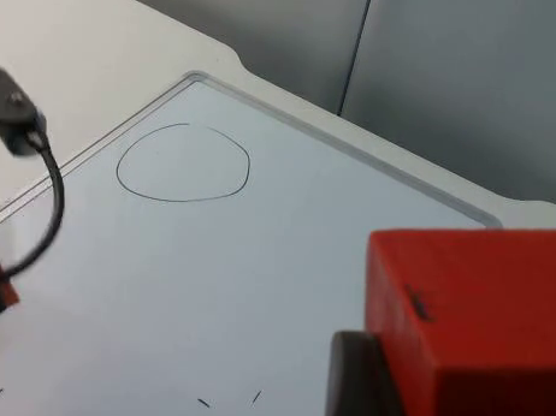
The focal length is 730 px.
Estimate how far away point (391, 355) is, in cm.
10.2
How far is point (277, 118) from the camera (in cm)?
82.8
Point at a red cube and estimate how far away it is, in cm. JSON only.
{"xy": [520, 342], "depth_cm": 8.3}
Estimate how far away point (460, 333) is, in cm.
8.5
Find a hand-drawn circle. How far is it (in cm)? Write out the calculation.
Location: (182, 164)
Opposite edges: (118, 162), (249, 162)
Size in pixels = 249 - 118 = 131 px
Real size ≈ 13.4 cm
Distance from the camera = focal length · real size / size in pixels = 730 · 13.4 / 131 = 74.7 cm
